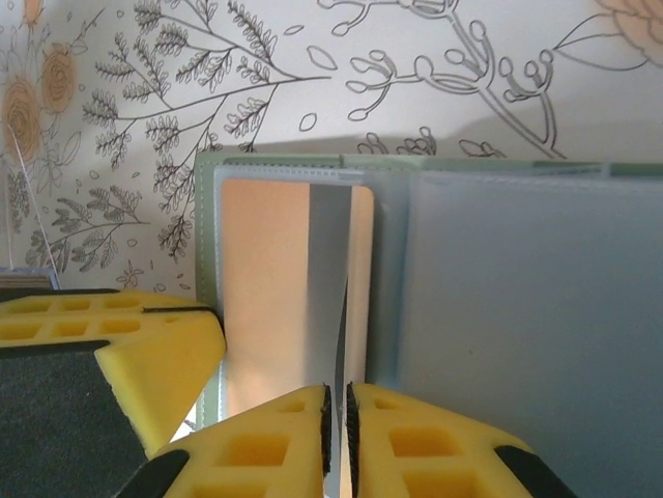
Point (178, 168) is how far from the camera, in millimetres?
Around 144 mm.
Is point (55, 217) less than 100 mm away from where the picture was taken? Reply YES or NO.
NO.
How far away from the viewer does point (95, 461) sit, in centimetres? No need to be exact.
Around 10 cm.
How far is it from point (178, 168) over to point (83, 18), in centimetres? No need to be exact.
Around 8 cm.
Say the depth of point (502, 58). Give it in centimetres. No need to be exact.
Around 9 cm.
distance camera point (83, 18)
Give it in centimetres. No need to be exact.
Around 16 cm.
